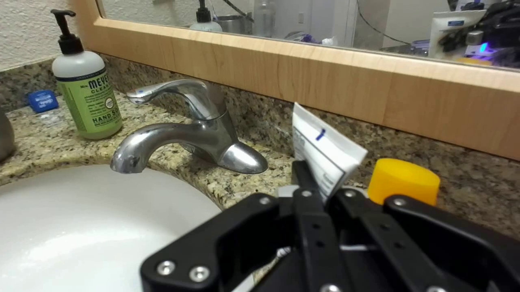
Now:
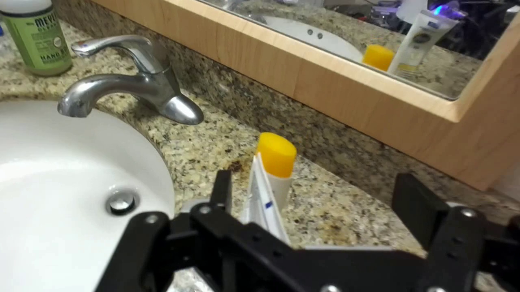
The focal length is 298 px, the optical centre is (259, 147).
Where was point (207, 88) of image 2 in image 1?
[267, 132]
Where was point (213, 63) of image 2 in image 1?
[274, 101]
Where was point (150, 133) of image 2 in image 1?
[210, 187]
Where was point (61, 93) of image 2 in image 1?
[112, 154]
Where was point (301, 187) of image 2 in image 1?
hidden
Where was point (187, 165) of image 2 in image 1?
hidden
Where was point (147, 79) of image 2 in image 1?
[203, 126]
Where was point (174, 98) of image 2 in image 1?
[232, 146]
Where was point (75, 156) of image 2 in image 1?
[126, 224]
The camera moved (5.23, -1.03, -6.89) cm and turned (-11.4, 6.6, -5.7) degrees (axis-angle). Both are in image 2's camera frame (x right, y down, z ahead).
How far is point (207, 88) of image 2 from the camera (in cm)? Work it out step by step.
Same point in image 1: (267, 132)
Lens distortion: small
Without the rotation = (267, 132) rotated by (11.4, -6.6, 5.7) degrees = (237, 70)
Shift in x = 237 - 207 = 30 px
Pixels from centre = 237 - 259 = -22 px
Depth = (focal length · move right - pixels from centre · move ahead) / shift = (298 · 5.23 - (-22) · (-6.89)) / 30 = (1558.54 - 151.58) / 30 = 1406.96 / 30 = 46.9 cm
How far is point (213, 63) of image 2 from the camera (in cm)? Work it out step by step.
Same point in image 1: (274, 101)
Lens distortion: small
Without the rotation = (274, 101) rotated by (11.4, -6.6, 5.7) degrees = (247, 38)
Shift in x = 247 - 213 = 34 px
Pixels from centre = 247 - 259 = -12 px
Depth = (focal length · move right - pixels from centre · move ahead) / shift = (298 · 5.23 - (-12) · (-6.89)) / 34 = (1558.54 - 82.68) / 34 = 1475.86 / 34 = 43.4 cm
